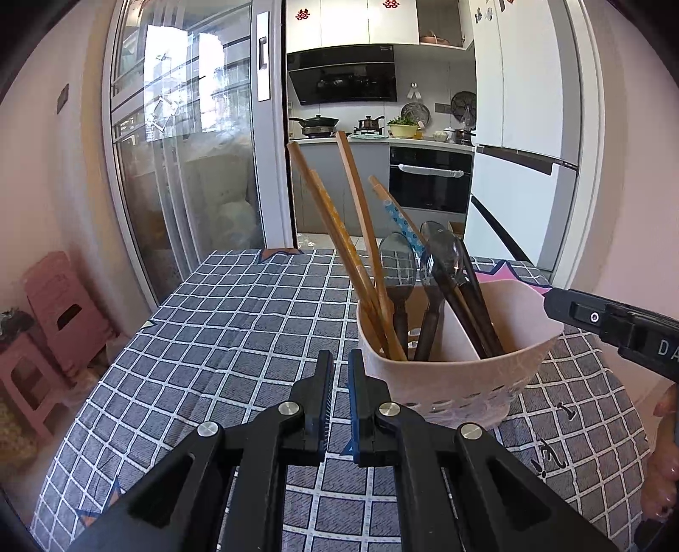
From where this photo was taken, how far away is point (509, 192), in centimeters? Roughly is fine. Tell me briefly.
Along the camera's viewing axis, point (509, 192) is 71 cm out.
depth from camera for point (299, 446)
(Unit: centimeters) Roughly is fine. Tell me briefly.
Point (299, 446) appears at a camera distance of 7 cm.
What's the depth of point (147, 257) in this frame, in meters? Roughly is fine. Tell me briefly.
Along the camera's viewing axis, point (147, 257) is 0.79 m out.
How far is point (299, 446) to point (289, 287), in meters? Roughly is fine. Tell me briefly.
The segment joining point (299, 446) and point (289, 287) has a length of 0.38 m.
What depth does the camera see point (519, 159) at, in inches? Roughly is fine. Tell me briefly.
The camera is separated from point (519, 159) by 24 in.
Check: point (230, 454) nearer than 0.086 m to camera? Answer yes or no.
Yes.
